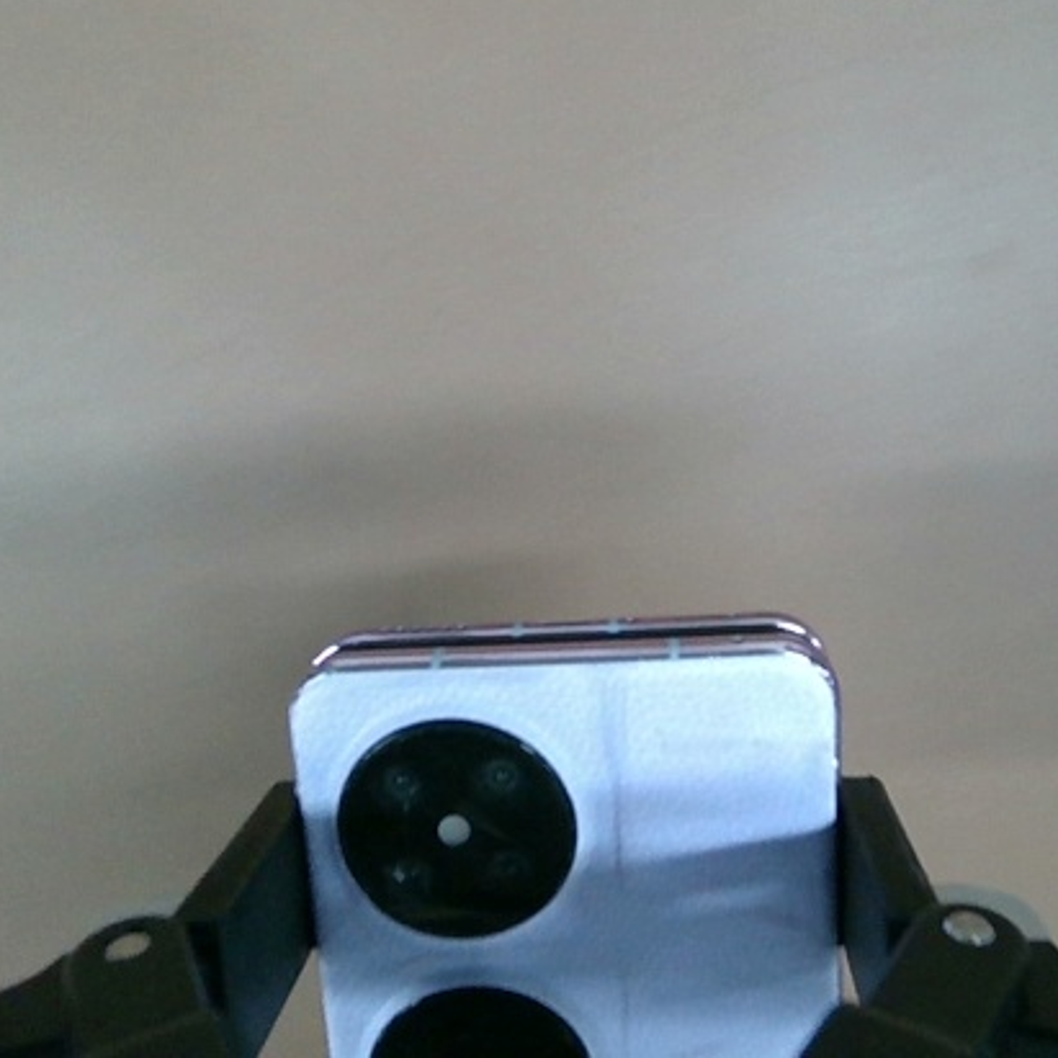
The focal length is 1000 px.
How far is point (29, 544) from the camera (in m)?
0.31
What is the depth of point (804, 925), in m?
0.13
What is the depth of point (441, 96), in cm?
29.6
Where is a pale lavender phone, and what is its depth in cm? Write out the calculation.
Location: (559, 827)
Endpoints: (309, 853), (831, 833)
Span in pixels = √((831 − 309)² + (853 − 833)²) = 522 px
Real span ≈ 6.9 cm
Depth = focal length × real span ÷ span in pixels = 1000 × 6.9 ÷ 522 = 13.2 cm
